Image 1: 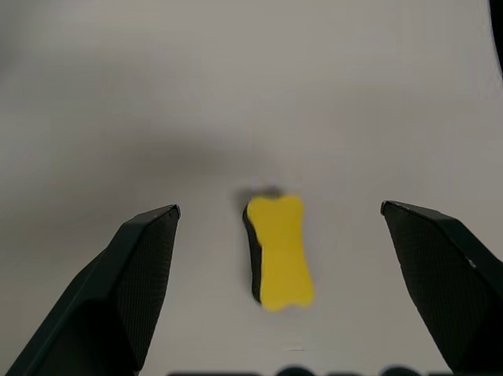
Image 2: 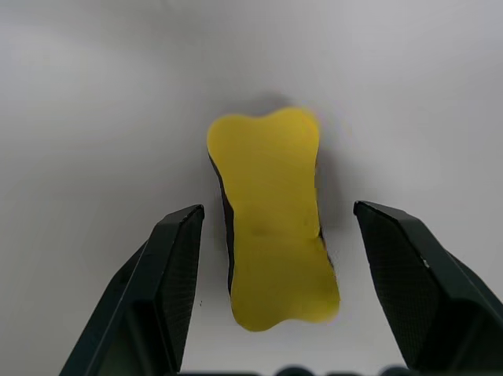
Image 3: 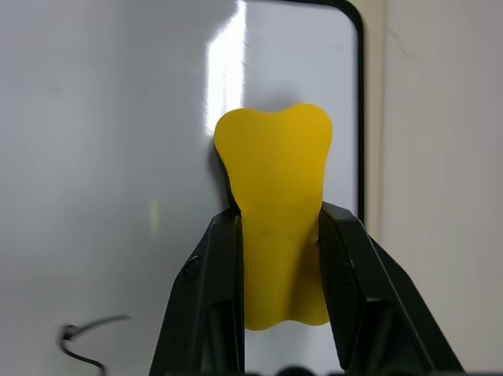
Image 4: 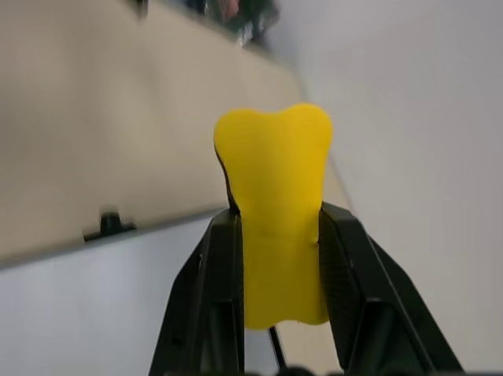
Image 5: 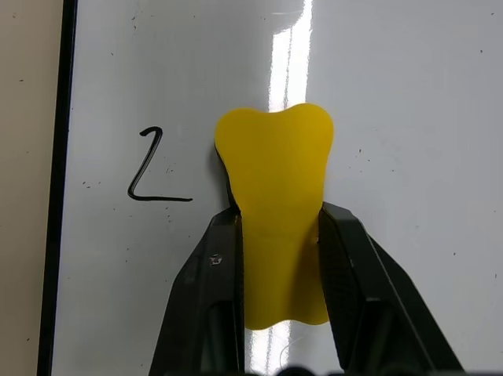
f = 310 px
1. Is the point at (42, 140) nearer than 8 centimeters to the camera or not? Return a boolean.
False
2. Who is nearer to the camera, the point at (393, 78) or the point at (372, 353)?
The point at (372, 353).
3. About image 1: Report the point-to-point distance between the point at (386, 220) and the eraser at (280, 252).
9.4 centimeters.
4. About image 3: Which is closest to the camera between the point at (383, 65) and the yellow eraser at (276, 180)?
The yellow eraser at (276, 180).
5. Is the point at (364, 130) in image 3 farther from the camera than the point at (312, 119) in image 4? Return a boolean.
True
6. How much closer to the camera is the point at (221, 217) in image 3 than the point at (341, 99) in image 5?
2.8 centimeters.
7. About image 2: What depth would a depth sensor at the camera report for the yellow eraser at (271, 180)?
9.6 centimeters.
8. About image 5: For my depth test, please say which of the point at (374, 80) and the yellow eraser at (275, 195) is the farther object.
The point at (374, 80).
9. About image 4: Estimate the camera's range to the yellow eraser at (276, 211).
9.1 centimeters.
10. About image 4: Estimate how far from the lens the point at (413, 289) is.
6.5 centimeters.
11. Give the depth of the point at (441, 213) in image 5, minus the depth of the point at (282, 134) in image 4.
2.7 centimeters.
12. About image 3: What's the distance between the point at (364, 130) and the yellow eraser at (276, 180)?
5.0 centimeters.
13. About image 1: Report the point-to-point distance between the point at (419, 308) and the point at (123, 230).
7.9 centimeters.
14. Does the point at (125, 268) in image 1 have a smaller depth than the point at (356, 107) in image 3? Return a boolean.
True
